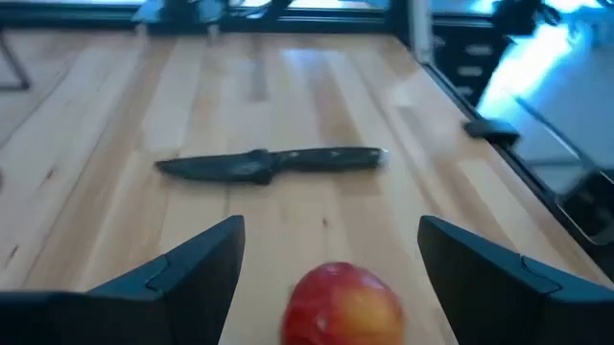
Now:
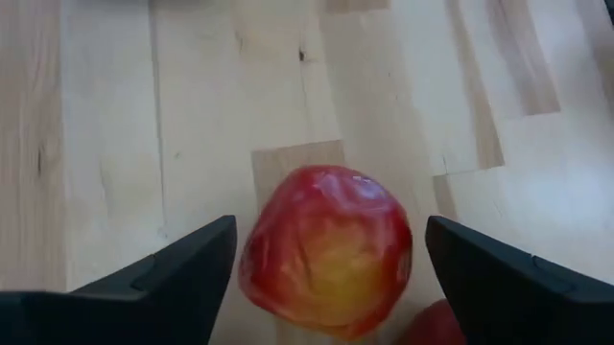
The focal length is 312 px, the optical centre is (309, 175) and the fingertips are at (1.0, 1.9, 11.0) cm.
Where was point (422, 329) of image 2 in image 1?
out of view
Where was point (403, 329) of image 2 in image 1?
out of view
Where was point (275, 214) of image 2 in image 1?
[306, 291]
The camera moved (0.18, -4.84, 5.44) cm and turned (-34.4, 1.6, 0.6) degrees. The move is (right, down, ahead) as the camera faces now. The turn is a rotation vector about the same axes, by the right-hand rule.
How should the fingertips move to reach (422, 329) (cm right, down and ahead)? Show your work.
Match in image 1: out of view, so can't triangulate
Estimated depth ≈ 12.7 cm
Right of the camera = (x - centre x) · depth / focal length = (422 - 309) · 12.7 / 312 = 4.6 cm
Down from the camera = (y - centre y) · depth / focal length = (329 - 175) · 12.7 / 312 = 6.3 cm
Offset = (right, down, depth) - fingertips = (4.6, 6.3, 12.7) - (1.0, 1.9, 11.0) = (3.6, 4.4, 1.7) cm
Would closing now pinch that exact spot? no
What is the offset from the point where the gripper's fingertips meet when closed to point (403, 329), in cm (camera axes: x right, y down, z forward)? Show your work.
Match in image 1: out of view, so can't triangulate
Estimated depth ≈ 14.4 cm
Right of the camera = (x - centre x) · depth / focal length = (403 - 309) · 14.4 / 312 = 4.3 cm
Down from the camera = (y - centre y) · depth / focal length = (329 - 175) · 14.4 / 312 = 7.1 cm
Offset = (right, down, depth) - fingertips = (4.3, 7.1, 14.4) - (1.0, 1.9, 11.0) = (3.3, 5.2, 3.4) cm
Would closing now pinch that exact spot? no
